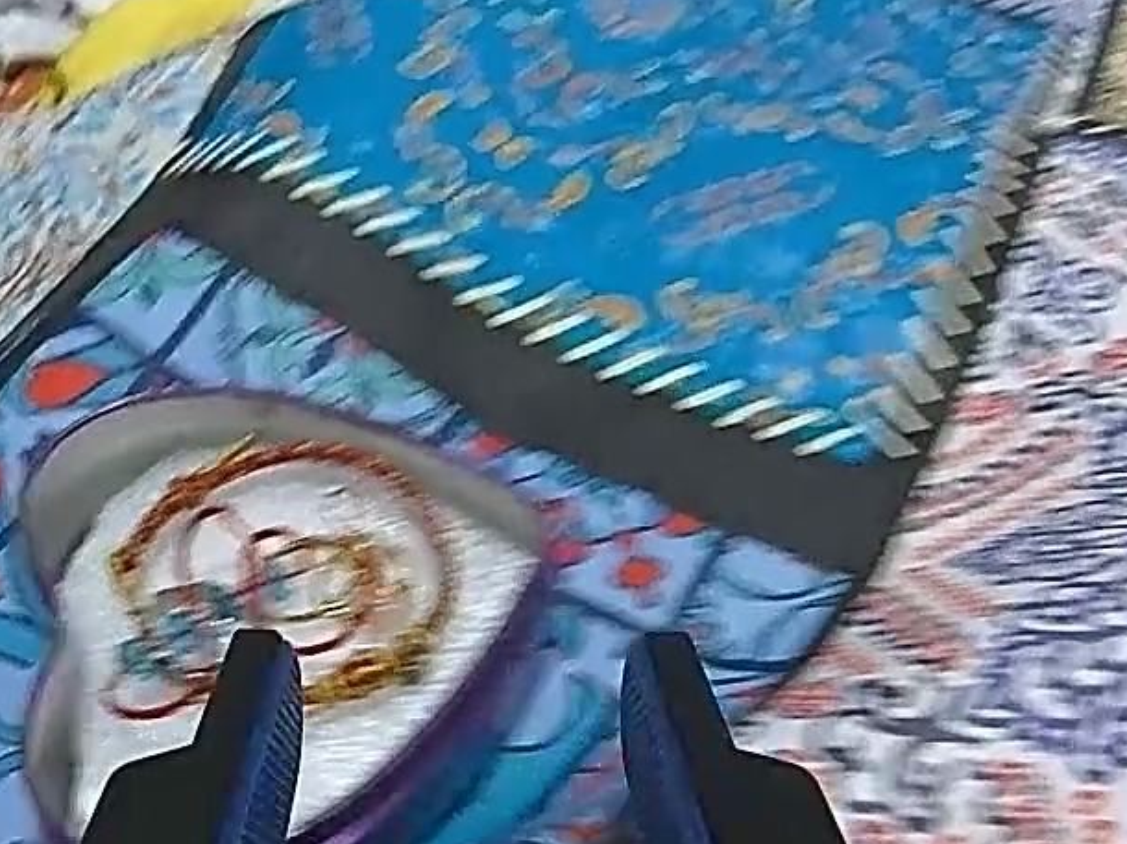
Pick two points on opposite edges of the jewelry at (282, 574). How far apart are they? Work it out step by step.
Real size ≈ 6.4 cm
Opposite edges: (111, 586), (454, 563)
Size in the image = √((454 - 111)² + (586 - 563)²) = 344 px
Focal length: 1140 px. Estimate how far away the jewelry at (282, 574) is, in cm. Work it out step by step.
Distance = focal length · real size / size in the image = 1140 · 6.4 / 344 = 21.2 cm
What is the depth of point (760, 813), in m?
0.086
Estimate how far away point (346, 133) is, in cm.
30.1
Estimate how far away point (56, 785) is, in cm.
16.8
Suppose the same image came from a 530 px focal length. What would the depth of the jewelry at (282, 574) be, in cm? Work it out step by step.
Distance = focal length · real size / size in the image = 530 · 6.4 / 344 = 9.9 cm
